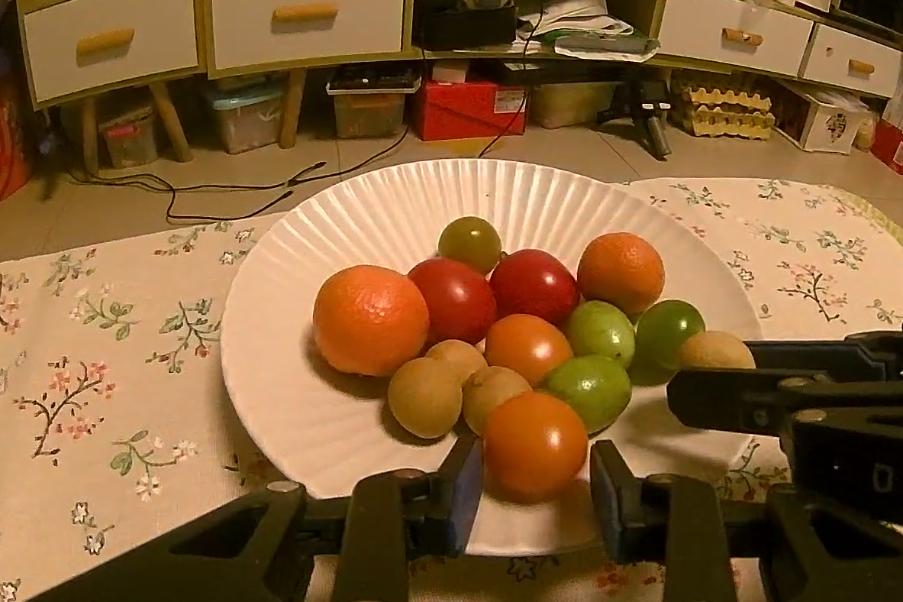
**Question:** If I drag the orange tomato at (533, 433) straight away from the orange fruit at (372, 316), which way does it move in the image, right or left?
**Answer:** right

**Question:** A caption banner slides in from one edge of the photo. From which edge, bottom or top, must it come to cover the orange fruit at (372, 316) before the orange tomato at (533, 433)?
**Answer:** top

